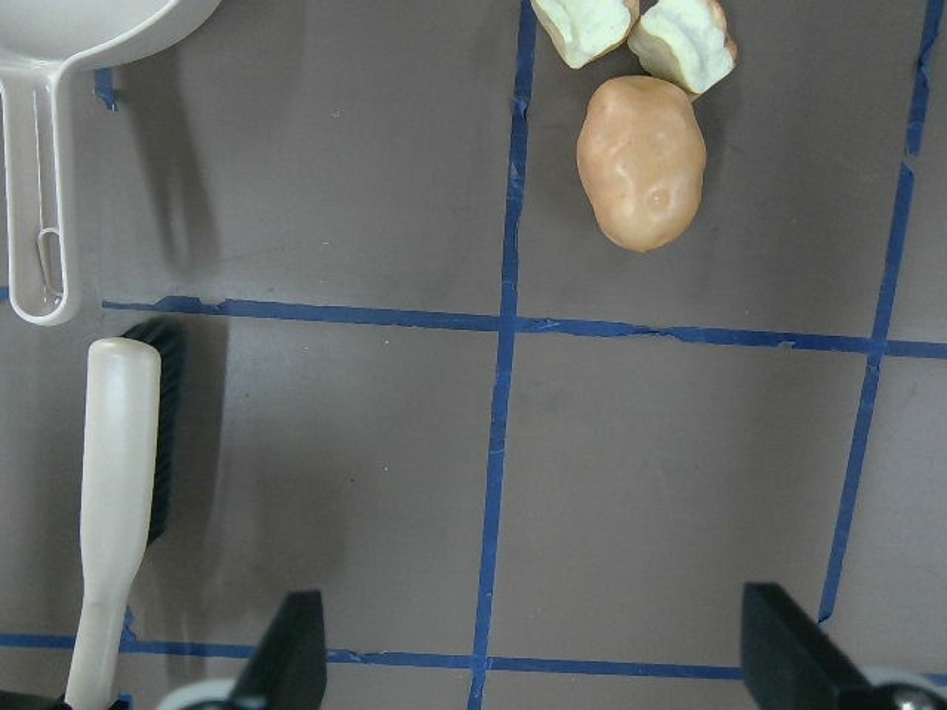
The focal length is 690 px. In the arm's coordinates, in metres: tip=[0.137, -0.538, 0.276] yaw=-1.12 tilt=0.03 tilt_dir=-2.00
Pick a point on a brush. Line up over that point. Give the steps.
Brush: at (133, 377)
Where the gripper would land: (486, 386)
Offset right in the picture: about -0.202 m
Offset up in the picture: about 0.018 m
Picture right, in the arm's axes = (cos(yaw), sin(yaw)) = (cos(-1.12), sin(-1.12)) = (0.436, -0.900)
Picture up, in the arm's axes = (-sin(yaw), cos(yaw)) = (0.900, 0.436)
Move = offset right * picture right + offset up * picture up = -0.202 * (0.436, -0.900) + 0.018 * (0.900, 0.436) = (-0.072, 0.190) m
Target = tip + move = (0.137, -0.538) + (-0.072, 0.190) = (0.065, -0.348) m
Length of the move = sqrt((-0.072)^2 + 0.190^2) = 0.203 m
Already lined up (within 0.02 m)? 0.203 >= 0.02, so no
